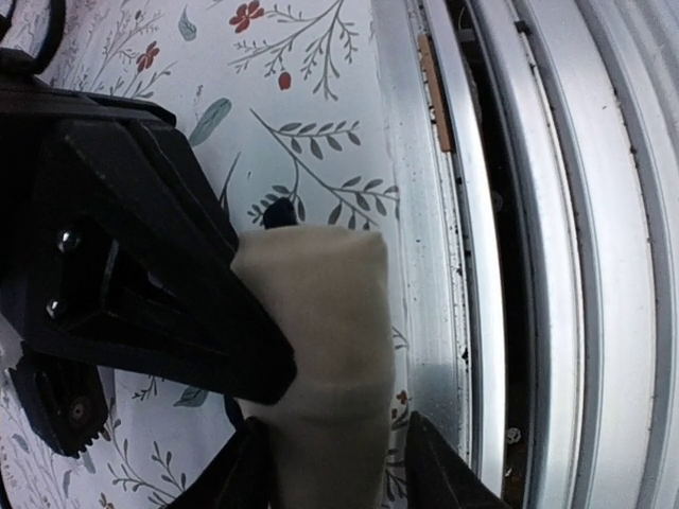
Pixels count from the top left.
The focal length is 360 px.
the beige cloth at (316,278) forward separation from the jaw tips along the gripper's axis (centimeters):
1.0
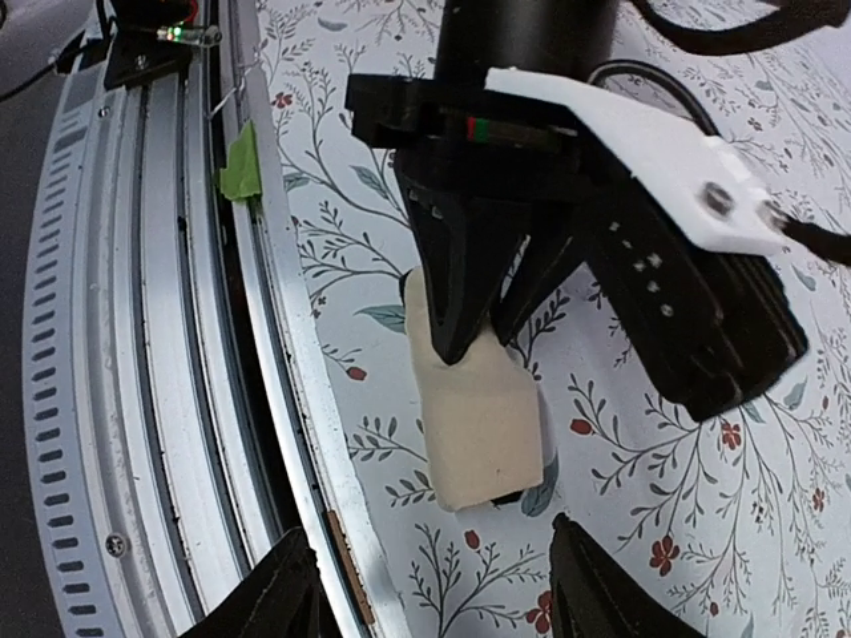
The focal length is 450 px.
the beige cloth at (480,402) forward separation from the jaw tips along the gripper's axis (centimeters):
7.0
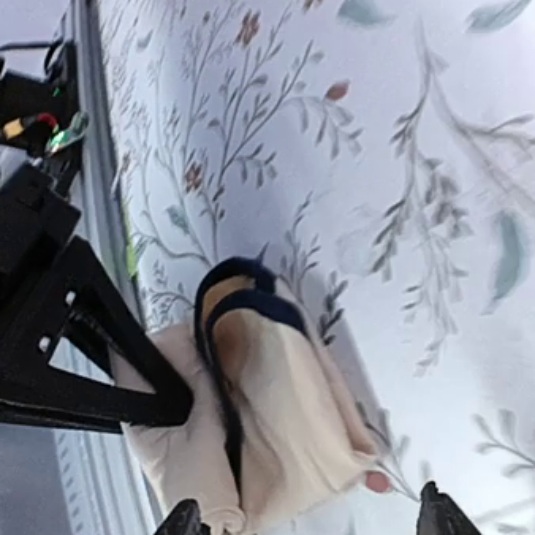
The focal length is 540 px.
the beige cloth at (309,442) forward separation from the jaw tips along the gripper's axis (centimeters):
5.6
